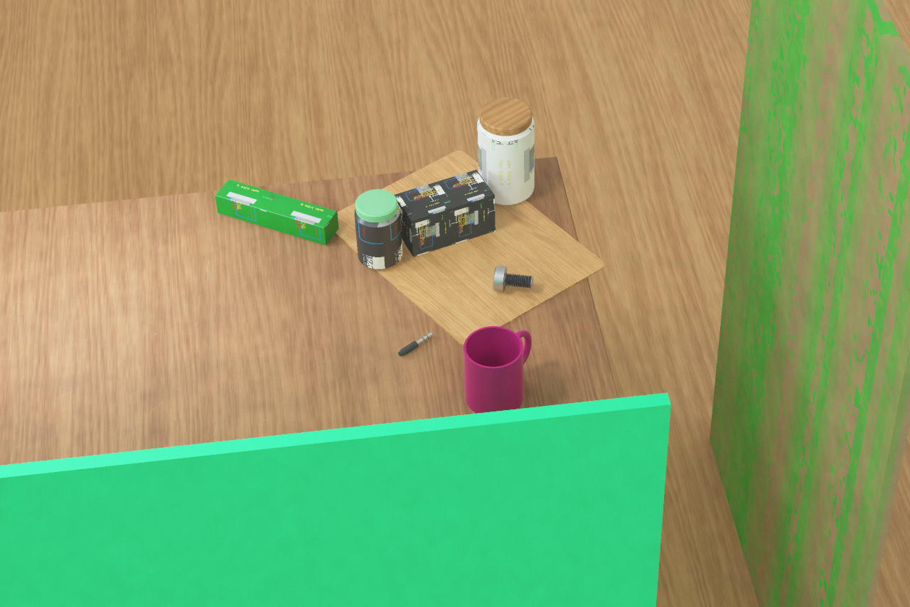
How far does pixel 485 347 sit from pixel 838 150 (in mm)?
551

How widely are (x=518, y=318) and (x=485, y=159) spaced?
277 mm

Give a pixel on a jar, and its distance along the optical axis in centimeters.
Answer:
(378,229), 278.5 centimeters

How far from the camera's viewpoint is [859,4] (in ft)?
7.665

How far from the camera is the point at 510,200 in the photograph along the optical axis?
9.622 ft

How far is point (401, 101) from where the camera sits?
434.4cm

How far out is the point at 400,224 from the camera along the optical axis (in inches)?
111.07

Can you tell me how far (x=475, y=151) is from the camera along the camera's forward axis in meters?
4.205

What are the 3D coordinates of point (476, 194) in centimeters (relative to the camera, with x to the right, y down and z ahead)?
(3.3, -16.4, 285.3)

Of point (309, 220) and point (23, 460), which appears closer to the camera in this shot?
point (23, 460)

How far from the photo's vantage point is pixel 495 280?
278.1 cm

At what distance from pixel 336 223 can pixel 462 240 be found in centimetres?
19.5

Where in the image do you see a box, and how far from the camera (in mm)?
(277, 212), 2894 mm

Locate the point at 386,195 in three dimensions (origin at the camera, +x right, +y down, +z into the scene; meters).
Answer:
(-0.101, -0.160, 2.804)

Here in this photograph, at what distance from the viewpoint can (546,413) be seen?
2295mm

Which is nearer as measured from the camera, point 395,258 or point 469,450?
point 469,450

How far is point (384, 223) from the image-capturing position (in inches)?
109.62

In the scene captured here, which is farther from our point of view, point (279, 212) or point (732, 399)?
point (732, 399)

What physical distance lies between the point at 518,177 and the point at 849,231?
600 millimetres
